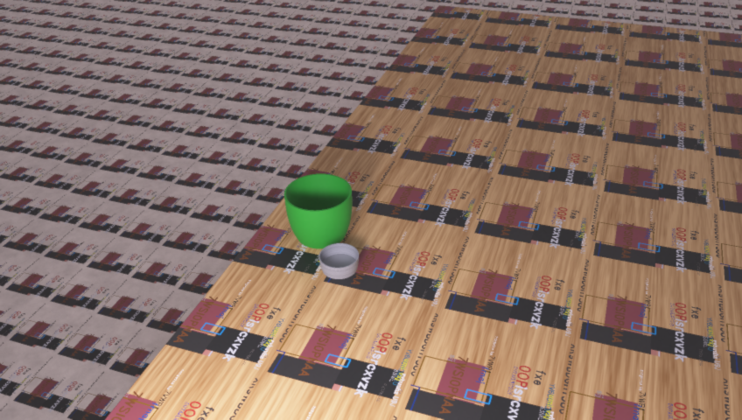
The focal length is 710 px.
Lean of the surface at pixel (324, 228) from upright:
5 degrees
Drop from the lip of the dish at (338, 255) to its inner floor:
18 mm
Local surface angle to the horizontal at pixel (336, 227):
83 degrees
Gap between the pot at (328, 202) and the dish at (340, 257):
14 mm
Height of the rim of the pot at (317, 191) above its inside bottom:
76 mm
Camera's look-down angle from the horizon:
35 degrees
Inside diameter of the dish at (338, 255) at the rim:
56 mm
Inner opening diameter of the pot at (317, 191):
98 mm
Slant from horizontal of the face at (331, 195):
84 degrees
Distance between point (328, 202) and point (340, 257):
117 mm
